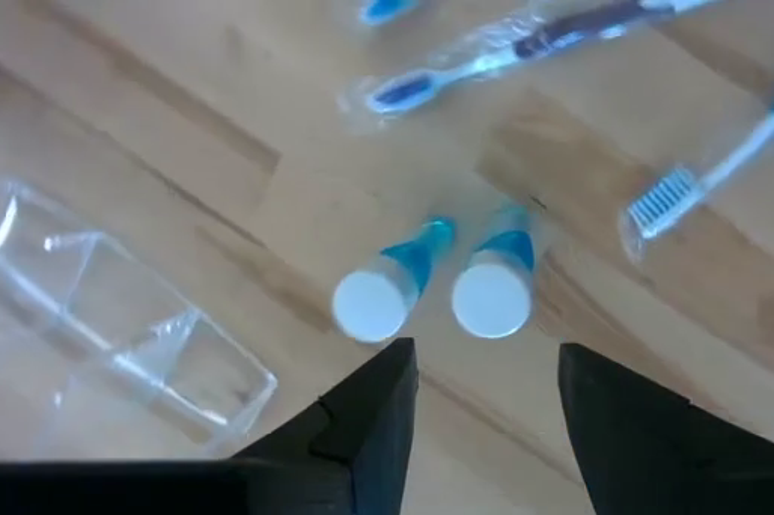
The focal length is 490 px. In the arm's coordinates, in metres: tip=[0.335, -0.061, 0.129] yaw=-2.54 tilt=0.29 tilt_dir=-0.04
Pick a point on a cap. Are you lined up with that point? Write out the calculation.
Cap: at (377, 292)
Where the gripper would land: (507, 320)
Error right in the image ≈ -0.039 m
Error up in the image ≈ 0.007 m
Image right, in the arm's axes = (cos(yaw), sin(yaw)) = (cos(-2.54), sin(-2.54)) = (-0.824, -0.566)
Image up, in the arm's axes = (-sin(yaw), cos(yaw)) = (0.566, -0.824)
Move = error right × image right + error up × image up = -0.039 × (-0.824, -0.566) + 0.007 × (0.566, -0.824) = (0.036, 0.016) m
Goal = tip + move = (0.335, -0.061) + (0.036, 0.016) = (0.371, -0.045) m
Distance to move = √(0.036² + 0.016²) = 0.039 m
Lined up (within 0.02 m)? 0.039 ≥ 0.02, so no
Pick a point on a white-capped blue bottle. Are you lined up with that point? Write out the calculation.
White-capped blue bottle: at (494, 280)
Where the gripper would land: (507, 320)
Error right in the image ≈ -0.004 m
Error up in the image ≈ 0.012 m
Image right, in the arm's axes = (cos(yaw), sin(yaw)) = (cos(-2.54), sin(-2.54)) = (-0.824, -0.566)
Image up, in the arm's axes = (-sin(yaw), cos(yaw)) = (0.566, -0.824)
Move = error right × image right + error up × image up = -0.004 × (-0.824, -0.566) + 0.012 × (0.566, -0.824) = (0.010, -0.008) m
Goal = tip + move = (0.335, -0.061) + (0.010, -0.008) = (0.345, -0.069) m
Distance to move = √(0.010² + (-0.008)²) = 0.013 m
Lined up (within 0.02 m)? 0.013 < 0.02, so yes
